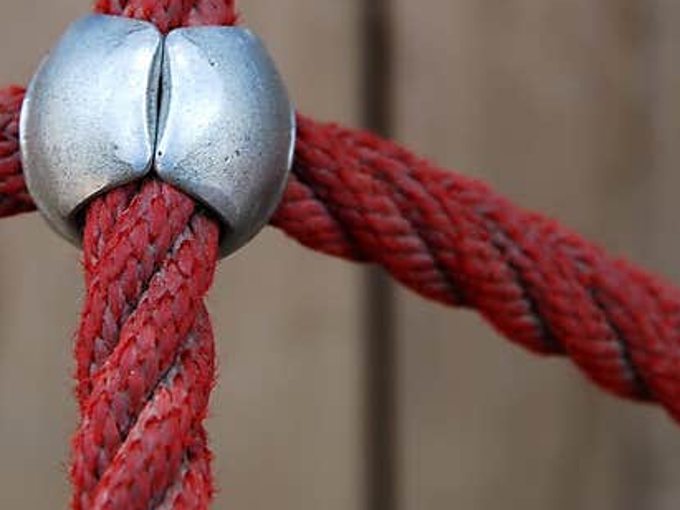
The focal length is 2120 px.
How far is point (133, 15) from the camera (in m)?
0.275
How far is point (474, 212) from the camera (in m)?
0.297
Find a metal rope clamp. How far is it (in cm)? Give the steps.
Position in the image: (159, 121)
Endpoints: (23, 111), (292, 134)
Size in the image = √((292 - 23)² + (134 - 111)²) = 270 px
Real size ≈ 3.4 cm
Distance = focal length · real size / size in the image = 2120 · 3.4 / 270 = 26.7 cm
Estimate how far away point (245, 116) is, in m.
0.267
